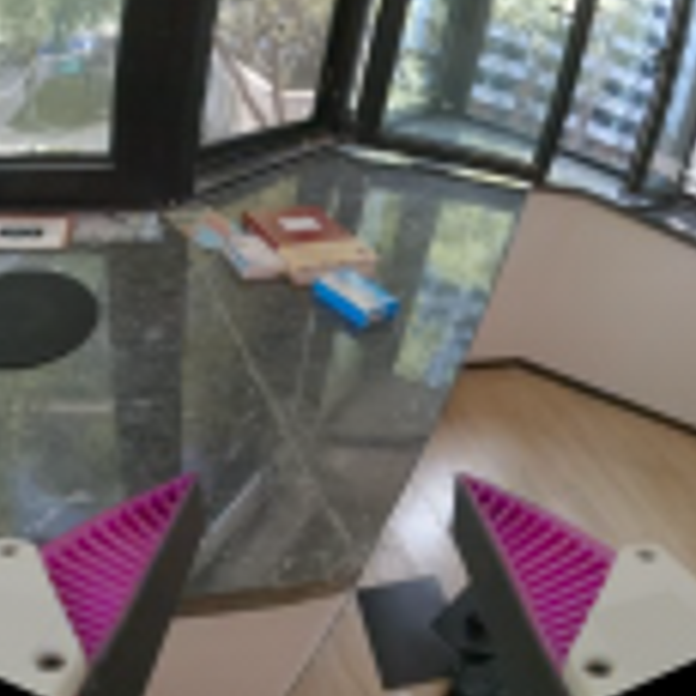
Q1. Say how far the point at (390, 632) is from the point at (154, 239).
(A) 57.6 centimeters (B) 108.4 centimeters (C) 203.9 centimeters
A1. B

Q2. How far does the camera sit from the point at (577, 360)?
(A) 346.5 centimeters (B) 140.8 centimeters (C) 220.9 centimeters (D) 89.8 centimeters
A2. C

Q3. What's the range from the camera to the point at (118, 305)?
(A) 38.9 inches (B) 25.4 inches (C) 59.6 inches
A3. B

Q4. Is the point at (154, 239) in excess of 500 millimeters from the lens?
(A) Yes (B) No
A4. A

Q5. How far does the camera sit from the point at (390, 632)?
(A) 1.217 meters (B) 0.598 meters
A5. A

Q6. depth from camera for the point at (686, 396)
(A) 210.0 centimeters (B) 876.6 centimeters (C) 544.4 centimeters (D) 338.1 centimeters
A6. A

